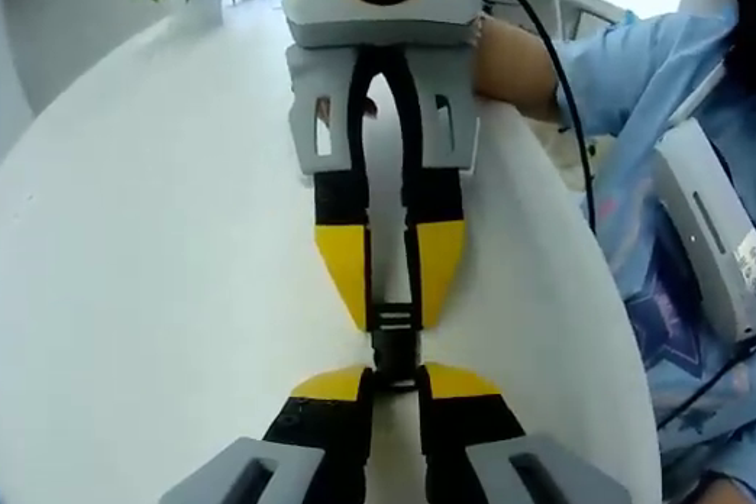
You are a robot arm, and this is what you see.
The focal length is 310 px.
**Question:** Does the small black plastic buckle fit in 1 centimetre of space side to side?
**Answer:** no

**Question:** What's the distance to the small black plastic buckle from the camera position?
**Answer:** The camera is 13.2 centimetres from the small black plastic buckle.

